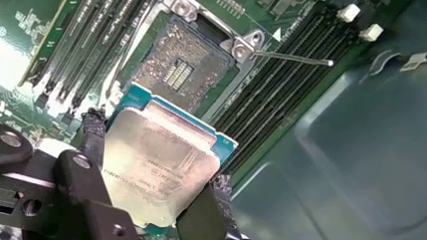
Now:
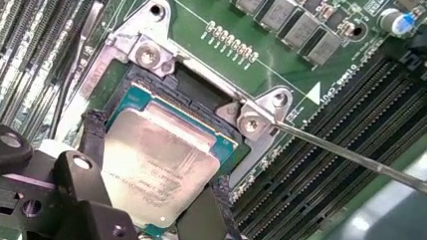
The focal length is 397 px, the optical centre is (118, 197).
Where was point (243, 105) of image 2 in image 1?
[235, 39]
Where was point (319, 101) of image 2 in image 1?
[279, 39]
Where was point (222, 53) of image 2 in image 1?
[224, 8]
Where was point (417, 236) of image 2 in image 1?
[336, 119]
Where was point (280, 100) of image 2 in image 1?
[257, 38]
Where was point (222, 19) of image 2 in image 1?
out of view
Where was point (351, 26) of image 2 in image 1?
out of view
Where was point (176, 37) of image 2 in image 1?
out of view
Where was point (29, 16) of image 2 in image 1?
out of view
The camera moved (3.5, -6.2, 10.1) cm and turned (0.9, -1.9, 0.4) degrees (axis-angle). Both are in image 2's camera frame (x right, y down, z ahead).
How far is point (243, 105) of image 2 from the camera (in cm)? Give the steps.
Same point in image 1: (235, 39)
Lens distortion: small
Without the rotation = (235, 39) rotated by (-0.9, 1.9, -0.4) degrees = (248, 44)
Disparity in y = 44 − 105 = -61 px
Pixels from centre = 44 − 197 = -153 px
Depth = (focal length × move down − pixels from centre × move ahead) / disparity = (397 × (-6.2) − (-153) × 10.1) / (-61) = (-2461.4 − (-1545.3)) / (-61) = -916.1 / (-61) = 15.0 cm
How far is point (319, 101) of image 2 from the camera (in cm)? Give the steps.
Same point in image 1: (279, 39)
Lens distortion: small
Without the rotation = (279, 39) rotated by (-0.9, 1.9, -0.4) degrees = (292, 43)
Disparity in y = 43 − 101 = -58 px
Pixels from centre = 43 − 197 = -154 px
Depth = (focal length × move down − pixels from centre × move ahead) / disparity = (397 × (-6.2) − (-154) × 10.1) / (-58) = (-2461.4 − (-1555.4)) / (-58) = -906 / (-58) = 15.6 cm
